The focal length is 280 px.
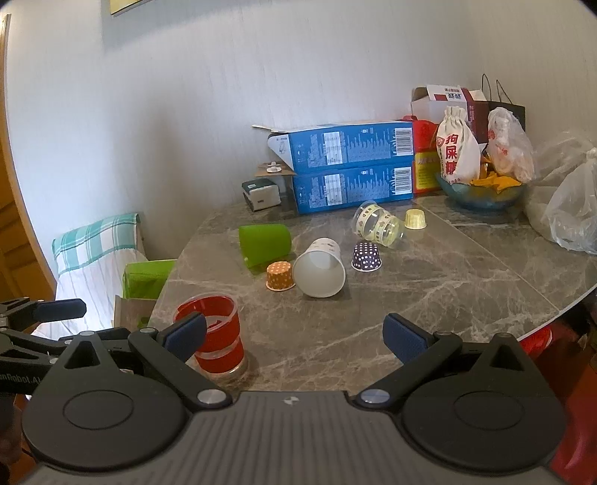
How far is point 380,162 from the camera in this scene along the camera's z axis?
2.024 ft

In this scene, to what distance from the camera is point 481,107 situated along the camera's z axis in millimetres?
681

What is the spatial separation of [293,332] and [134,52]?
955 millimetres

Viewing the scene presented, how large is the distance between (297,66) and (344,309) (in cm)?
73.8

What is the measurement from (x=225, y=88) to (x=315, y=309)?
71.9 cm

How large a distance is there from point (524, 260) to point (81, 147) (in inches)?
49.64

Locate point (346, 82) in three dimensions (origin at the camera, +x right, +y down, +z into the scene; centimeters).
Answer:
(15.8, -52.4, 75.1)

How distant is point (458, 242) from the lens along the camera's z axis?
1.413 ft

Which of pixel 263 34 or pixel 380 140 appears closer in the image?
pixel 380 140

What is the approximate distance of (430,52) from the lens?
70.4cm

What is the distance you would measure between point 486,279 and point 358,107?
0.681 m

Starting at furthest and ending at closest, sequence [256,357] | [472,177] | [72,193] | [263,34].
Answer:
[72,193] → [263,34] → [472,177] → [256,357]

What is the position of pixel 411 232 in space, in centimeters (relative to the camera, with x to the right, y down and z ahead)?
(21.9, -3.2, 49.6)

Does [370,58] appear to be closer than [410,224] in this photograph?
No

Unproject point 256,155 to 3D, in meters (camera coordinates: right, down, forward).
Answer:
(-0.121, -0.293, 0.831)

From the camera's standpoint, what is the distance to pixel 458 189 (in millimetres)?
507

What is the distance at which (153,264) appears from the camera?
1.979 ft

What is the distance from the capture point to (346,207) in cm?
66.4

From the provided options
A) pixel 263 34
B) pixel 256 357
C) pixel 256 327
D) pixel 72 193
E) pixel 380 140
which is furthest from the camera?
pixel 72 193

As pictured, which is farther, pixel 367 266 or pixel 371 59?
pixel 371 59

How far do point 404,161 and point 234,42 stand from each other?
2.012 feet

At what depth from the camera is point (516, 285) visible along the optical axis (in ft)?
0.980

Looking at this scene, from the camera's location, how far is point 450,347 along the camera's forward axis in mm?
74
